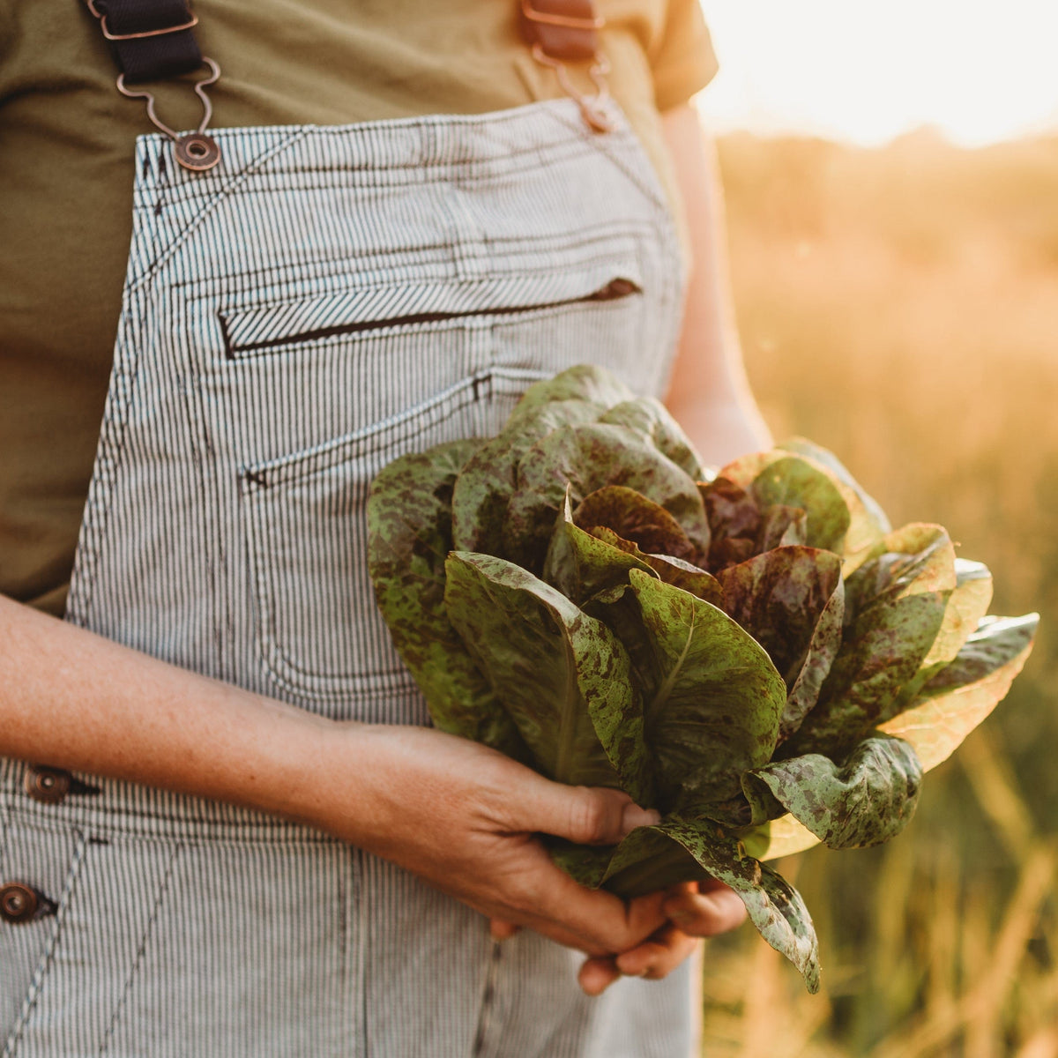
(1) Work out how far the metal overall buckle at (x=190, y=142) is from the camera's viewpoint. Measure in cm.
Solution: around 58.2 centimetres
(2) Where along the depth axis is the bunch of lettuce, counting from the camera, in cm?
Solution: around 52.2 centimetres
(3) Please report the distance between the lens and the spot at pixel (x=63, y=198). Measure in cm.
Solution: around 57.8 centimetres
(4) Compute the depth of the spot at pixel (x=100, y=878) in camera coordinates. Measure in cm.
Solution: around 61.9 centimetres
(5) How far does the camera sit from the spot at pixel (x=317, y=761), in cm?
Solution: around 60.4 centimetres
